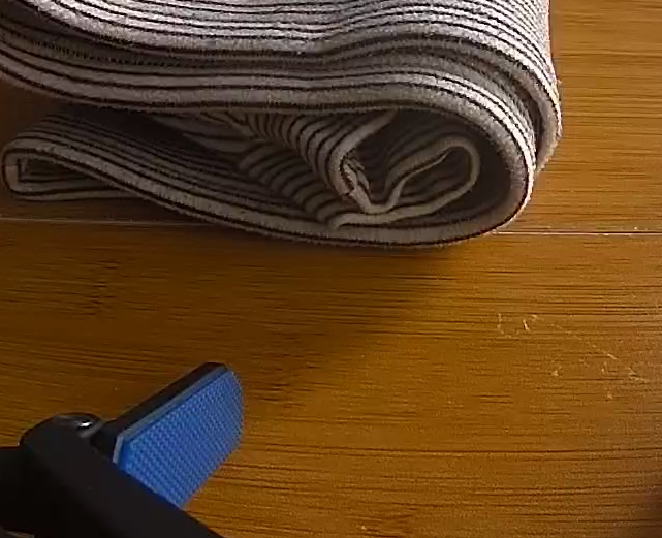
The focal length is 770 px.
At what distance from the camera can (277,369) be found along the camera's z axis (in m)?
0.171

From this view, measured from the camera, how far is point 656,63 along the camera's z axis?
235 millimetres

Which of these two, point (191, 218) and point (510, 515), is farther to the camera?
point (191, 218)

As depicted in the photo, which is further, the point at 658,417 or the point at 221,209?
the point at 221,209

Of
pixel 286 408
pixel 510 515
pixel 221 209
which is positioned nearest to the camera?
pixel 510 515

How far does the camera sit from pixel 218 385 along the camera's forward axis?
130 millimetres

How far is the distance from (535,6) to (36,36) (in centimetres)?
13.1

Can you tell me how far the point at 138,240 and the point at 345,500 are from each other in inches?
3.79

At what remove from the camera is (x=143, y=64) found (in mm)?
185

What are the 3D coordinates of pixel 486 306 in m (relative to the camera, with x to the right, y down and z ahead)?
(0.035, 0.009, 0.175)

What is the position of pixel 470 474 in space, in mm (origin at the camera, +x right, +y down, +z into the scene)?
(26, 40, 146)

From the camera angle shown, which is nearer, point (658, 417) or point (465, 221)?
point (658, 417)

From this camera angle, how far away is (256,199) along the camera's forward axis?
7.79 inches

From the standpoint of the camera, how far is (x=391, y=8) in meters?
0.167

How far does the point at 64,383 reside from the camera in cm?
17.6

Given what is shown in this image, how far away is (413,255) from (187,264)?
5.8 cm

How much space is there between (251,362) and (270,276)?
2.6 cm

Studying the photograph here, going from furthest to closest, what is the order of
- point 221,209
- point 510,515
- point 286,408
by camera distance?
1. point 221,209
2. point 286,408
3. point 510,515

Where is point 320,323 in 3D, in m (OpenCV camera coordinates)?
(-0.003, 0.013, 0.178)

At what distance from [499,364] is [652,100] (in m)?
0.112

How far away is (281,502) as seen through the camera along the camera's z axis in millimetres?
148

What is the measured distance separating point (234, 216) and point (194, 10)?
52 mm

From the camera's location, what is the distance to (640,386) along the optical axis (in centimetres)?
15.3
